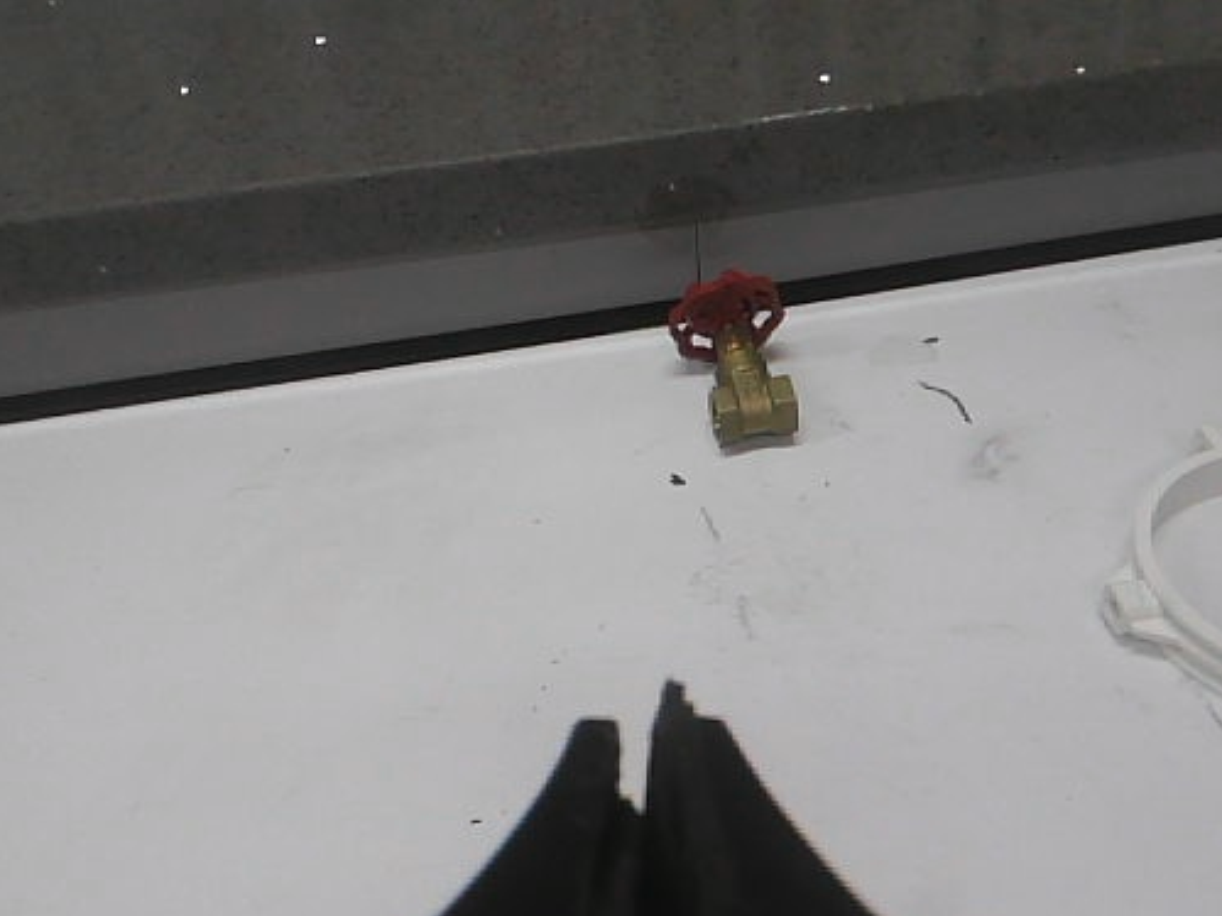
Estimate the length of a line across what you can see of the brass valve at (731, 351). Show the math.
Actual size ≈ 7.2 cm
Edge pixels: (719, 277), (746, 439)
Size in pixels = √((746 - 719)² + (439 - 277)²) = 164 px
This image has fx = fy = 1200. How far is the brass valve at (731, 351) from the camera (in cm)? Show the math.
Depth = focal length × actual size / size in pixels = 1200 × 7.2 / 164 = 52.7 cm
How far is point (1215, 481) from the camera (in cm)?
45.9
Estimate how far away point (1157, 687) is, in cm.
39.9
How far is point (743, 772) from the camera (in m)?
0.109
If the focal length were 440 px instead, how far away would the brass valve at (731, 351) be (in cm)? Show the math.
Depth = focal length × actual size / size in pixels = 440 × 7.2 / 164 = 19.3 cm
